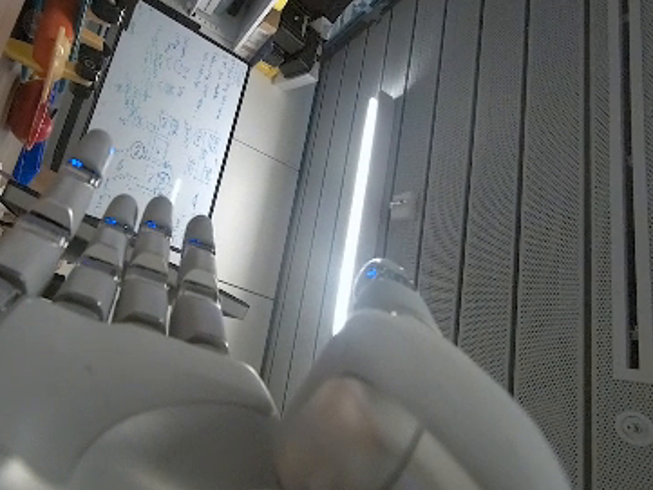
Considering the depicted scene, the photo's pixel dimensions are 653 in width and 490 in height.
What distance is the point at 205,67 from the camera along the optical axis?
2.014 meters

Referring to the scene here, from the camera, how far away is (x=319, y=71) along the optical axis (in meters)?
2.785

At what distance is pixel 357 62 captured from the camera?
253.4 centimetres

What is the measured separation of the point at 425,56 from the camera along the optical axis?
2.117 meters

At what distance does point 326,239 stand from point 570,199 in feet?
3.685

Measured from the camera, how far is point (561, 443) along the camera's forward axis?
1.367m

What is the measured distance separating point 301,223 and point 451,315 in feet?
3.634

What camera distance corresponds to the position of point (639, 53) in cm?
146.4

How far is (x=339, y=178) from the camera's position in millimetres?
2391

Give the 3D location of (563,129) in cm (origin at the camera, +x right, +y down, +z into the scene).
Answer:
(74.4, -36.0, 156.9)

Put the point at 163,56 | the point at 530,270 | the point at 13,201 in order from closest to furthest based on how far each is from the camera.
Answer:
the point at 13,201 < the point at 530,270 < the point at 163,56

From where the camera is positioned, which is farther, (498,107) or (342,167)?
(342,167)

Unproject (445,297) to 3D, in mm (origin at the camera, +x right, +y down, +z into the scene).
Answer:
(429, 184, 1743)

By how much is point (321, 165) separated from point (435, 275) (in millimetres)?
1036

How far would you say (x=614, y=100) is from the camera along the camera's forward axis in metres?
1.483

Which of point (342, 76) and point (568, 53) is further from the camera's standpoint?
point (342, 76)

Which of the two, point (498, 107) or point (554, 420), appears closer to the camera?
point (554, 420)

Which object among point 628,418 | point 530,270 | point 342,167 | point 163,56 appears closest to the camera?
point 628,418

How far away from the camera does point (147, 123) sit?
6.012 ft

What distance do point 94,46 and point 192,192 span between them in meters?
1.383

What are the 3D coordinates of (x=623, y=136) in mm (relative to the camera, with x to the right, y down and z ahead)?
(831, -301, 1443)

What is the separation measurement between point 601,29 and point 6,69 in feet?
5.729

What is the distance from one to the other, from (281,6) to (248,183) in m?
0.919
